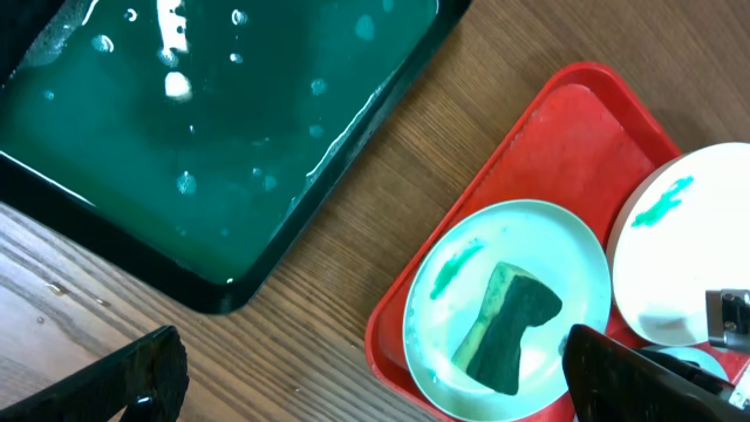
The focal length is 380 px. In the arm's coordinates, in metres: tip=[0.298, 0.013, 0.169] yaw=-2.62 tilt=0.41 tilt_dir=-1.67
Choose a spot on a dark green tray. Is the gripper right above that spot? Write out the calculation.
Dark green tray: at (29, 194)
Where the gripper would land: (311, 227)
Offset right in the image ≈ -0.157 m
Offset up in the image ≈ 0.028 m
Image right, in the arm's axes = (cos(yaw), sin(yaw)) = (cos(-2.62), sin(-2.62)) = (-0.867, -0.498)
Image up, in the arm's axes = (-sin(yaw), cos(yaw)) = (0.498, -0.867)
Move = offset right · image right + offset up · image up = -0.157 · (-0.867, -0.498) + 0.028 · (0.498, -0.867) = (0.150, 0.054) m
Goal = tip + move = (0.298, 0.013) + (0.150, 0.054) = (0.448, 0.067) m
Length of the move = √(0.150² + 0.054²) = 0.159 m
Lined up (within 0.02 m)? 0.159 ≥ 0.02, so no
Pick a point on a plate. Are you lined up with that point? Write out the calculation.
Plate: at (527, 233)
Where the gripper would land: (311, 227)
Offset right in the image ≈ 0.175 m
Offset up in the image ≈ -0.011 m
Image right, in the arm's axes = (cos(yaw), sin(yaw)) = (cos(-2.62), sin(-2.62)) = (-0.867, -0.498)
Image up, in the arm's axes = (-sin(yaw), cos(yaw)) = (0.498, -0.867)
Move = offset right · image right + offset up · image up = 0.175 · (-0.867, -0.498) + (-0.011) · (0.498, -0.867) = (-0.157, -0.078) m
Goal = tip + move = (0.298, 0.013) + (-0.157, -0.078) = (0.141, -0.065) m
Length of the move = √((-0.157)² + (-0.078)²) = 0.175 m
Lined up (within 0.02 m)? 0.175 ≥ 0.02, so no
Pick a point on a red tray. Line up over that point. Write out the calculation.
Red tray: at (584, 145)
Where the gripper would land: (311, 227)
Offset right in the image ≈ 0.224 m
Offset up in the image ≈ 0.062 m
Image right, in the arm's axes = (cos(yaw), sin(yaw)) = (cos(-2.62), sin(-2.62)) = (-0.867, -0.498)
Image up, in the arm's axes = (-sin(yaw), cos(yaw)) = (0.498, -0.867)
Move = offset right · image right + offset up · image up = 0.224 · (-0.867, -0.498) + 0.062 · (0.498, -0.867) = (-0.163, -0.165) m
Goal = tip + move = (0.298, 0.013) + (-0.163, -0.165) = (0.135, -0.152) m
Length of the move = √((-0.163)² + (-0.165)²) = 0.232 m
Already lined up (within 0.02 m)? 0.232 ≥ 0.02, so no
